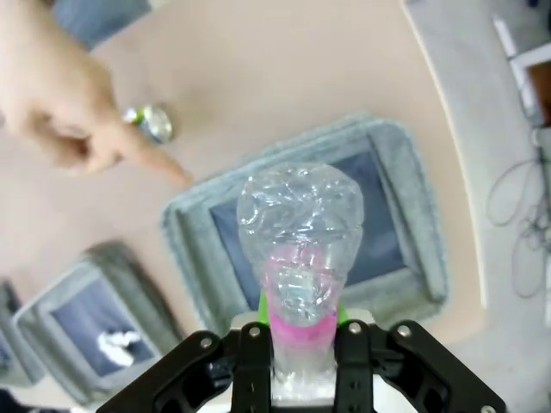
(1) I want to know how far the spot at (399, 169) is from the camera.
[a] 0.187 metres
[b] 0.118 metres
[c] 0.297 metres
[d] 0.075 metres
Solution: [c]
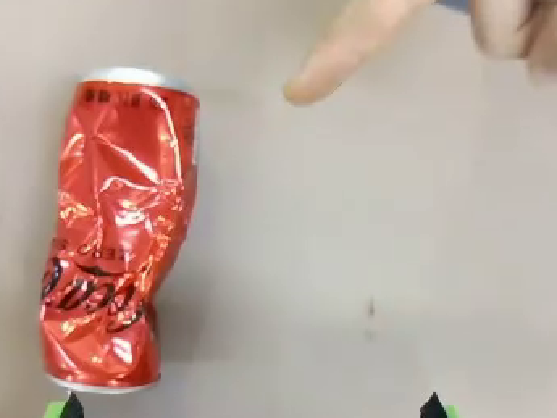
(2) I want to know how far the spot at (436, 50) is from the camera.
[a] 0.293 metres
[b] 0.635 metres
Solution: [a]
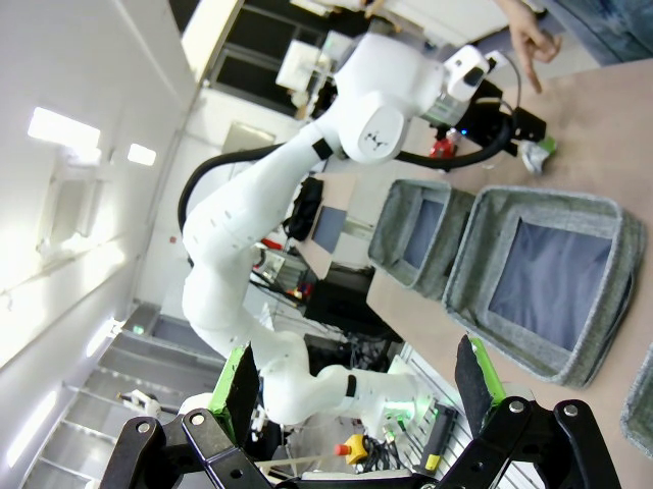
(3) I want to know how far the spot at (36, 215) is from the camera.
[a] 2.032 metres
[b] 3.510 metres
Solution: [a]
